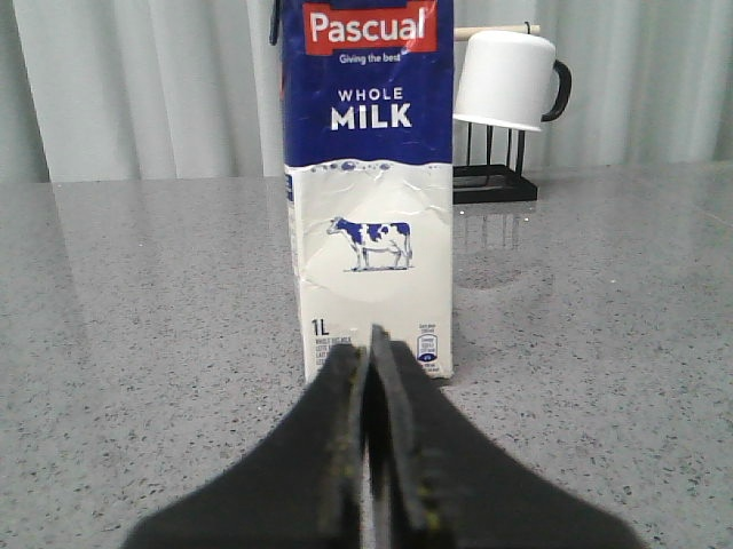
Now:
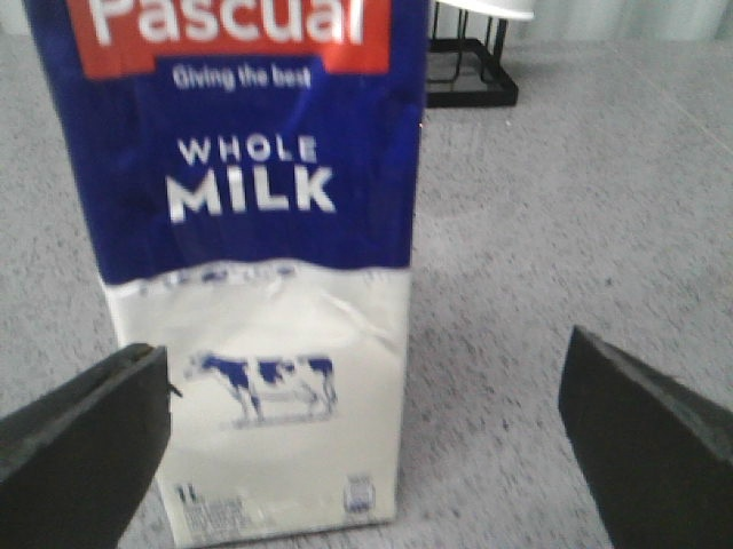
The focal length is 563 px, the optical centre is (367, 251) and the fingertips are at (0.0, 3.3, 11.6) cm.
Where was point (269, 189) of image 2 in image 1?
[378, 116]
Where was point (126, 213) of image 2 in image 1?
[311, 123]
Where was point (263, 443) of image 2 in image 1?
[369, 284]
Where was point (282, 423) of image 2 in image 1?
[380, 270]
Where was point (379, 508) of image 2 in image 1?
[441, 359]
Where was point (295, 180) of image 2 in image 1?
[391, 110]
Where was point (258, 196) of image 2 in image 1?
[372, 120]
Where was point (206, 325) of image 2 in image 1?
[342, 196]
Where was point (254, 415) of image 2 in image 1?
[364, 264]
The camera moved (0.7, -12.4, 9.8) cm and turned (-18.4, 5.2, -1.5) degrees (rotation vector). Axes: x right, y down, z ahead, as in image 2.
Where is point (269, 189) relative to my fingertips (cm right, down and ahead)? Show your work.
In image 1: (378, 116)
Lens distortion: small
Corrected for the turn = (378, 116) rotated by (18.4, -5.2, 1.5) degrees = (331, -100)
Shift in y = -100 - 189 = -289 px
Pixels from centre = -100 - 251 = -351 px
Depth = (focal length * move down - pixels from centre * move ahead) / shift = (563 * (-12.4) - (-351) * 9.8) / (-289) = (-6981.2 - (-3439.8)) / (-289) = -3541.4 / (-289) = 12.3 cm
Right of the camera = (x - centre x) * depth / focal length = (269 - 367) * 12.3 / 563 = -2.1 cm
Down from the camera = (y - centre y) * depth / focal length = (189 - 251) * 12.3 / 563 = -1.4 cm
From the fingertips = (right, down, depth) - fingertips = (-2.1, -1.4, 12.3) - (0.0, 3.3, 11.6) = (-2.1, -4.7, 0.7) cm
Between the fingers? no
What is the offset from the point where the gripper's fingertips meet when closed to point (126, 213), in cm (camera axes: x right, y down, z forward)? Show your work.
In image 1: (311, 123)
Lens distortion: small
Corrected for the turn = (311, 123) rotated by (18.4, -5.2, 1.5) degrees = (253, -96)
Shift in y = -96 - 213 = -309 px
Pixels from centre = -96 - 251 = -347 px
Depth = (focal length * move down - pixels from centre * move ahead) / shift = (563 * (-12.4) - (-347) * 9.8) / (-309) = (-6981.2 - (-3400.6)) / (-309) = -3580.6 / (-309) = 11.6 cm
Right of the camera = (x - centre x) * depth / focal length = (126 - 367) * 11.6 / 563 = -5.0 cm
Down from the camera = (y - centre y) * depth / focal length = (213 - 251) * 11.6 / 563 = -0.8 cm
From the fingertips = (right, down, depth) - fingertips = (-5.0, -0.8, 11.6) - (0.0, 3.3, 11.6) = (-5.0, -4.1, 0.0) cm
Between the fingers? no
